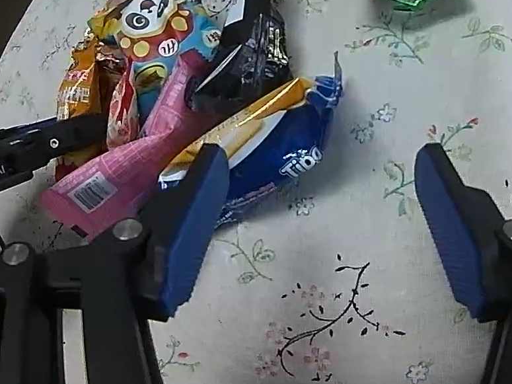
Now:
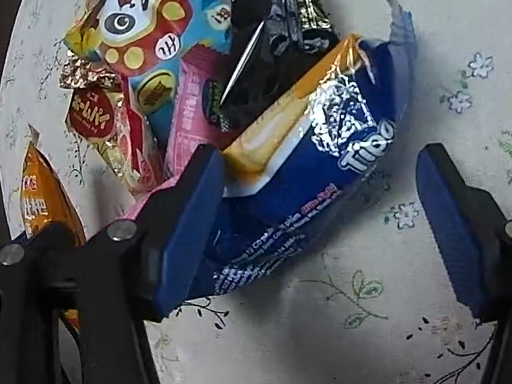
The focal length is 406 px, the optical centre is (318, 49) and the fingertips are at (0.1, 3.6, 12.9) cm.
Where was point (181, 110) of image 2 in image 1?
[168, 90]
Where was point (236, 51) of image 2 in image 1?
[216, 61]
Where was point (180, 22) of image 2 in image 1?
[182, 33]
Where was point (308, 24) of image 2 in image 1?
[272, 58]
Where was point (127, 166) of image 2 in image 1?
[112, 119]
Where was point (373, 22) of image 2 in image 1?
[321, 70]
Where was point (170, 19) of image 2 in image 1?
[176, 29]
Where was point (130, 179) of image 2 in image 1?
[111, 130]
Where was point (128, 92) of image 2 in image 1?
[130, 71]
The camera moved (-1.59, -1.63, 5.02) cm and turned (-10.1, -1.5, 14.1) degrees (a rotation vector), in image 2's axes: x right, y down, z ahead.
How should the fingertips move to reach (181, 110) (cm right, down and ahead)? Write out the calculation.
In image 1: (168, 90)
Lens distortion: small
Without the rotation = (168, 90) rotated by (10.1, 1.5, -14.1) degrees = (187, 52)
Disparity in y = 52 − 110 = -58 px
Pixels from centre = 52 − 49 = 3 px
Depth = (focal length × move down − pixels from centre × move ahead) ÷ disparity = (406 × (-1.63) − 3 × 5.02) ÷ (-58) = (-661.78 − 15.06) ÷ (-58) = -676.84 ÷ (-58) = 11.7 cm
Right of the camera ≈ -4.1 cm
Down from the camera ≈ 1.8 cm
Offset = (right, down, depth) − fingertips = (-4.1, 1.8, 11.7) − (0.1, 3.6, 12.9) = (-4.2, -1.8, -1.2) cm
Between the fingers? no
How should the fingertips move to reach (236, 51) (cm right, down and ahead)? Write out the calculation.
In image 1: (216, 61)
Lens distortion: small
Without the rotation = (216, 61) rotated by (10.1, 1.5, -14.1) degrees = (224, 13)
Disparity in y = 13 − 51 = -38 px
Pixels from centre = 13 − 49 = -36 px
Depth = (focal length × move down − pixels from centre × move ahead) ÷ disparity = (406 × (-1.63) − (-36) × 5.02) ÷ (-38) = (-661.78 − (-180.72)) ÷ (-38) = -481.06 ÷ (-38) = 12.7 cm
Right of the camera = (x − centre x) × depth ÷ focal length = (236 − 318) × 12.7 ÷ 406 = -2.6 cm
Down from the camera = (y − centre y) × depth ÷ focal length = (51 − 49) × 12.7 ÷ 406 = 0.1 cm
Offset = (right, down, depth) − fingertips = (-2.6, 0.1, 12.7) − (0.1, 3.6, 12.9) = (-2.7, -3.5, -0.2) cm
Between the fingers? no
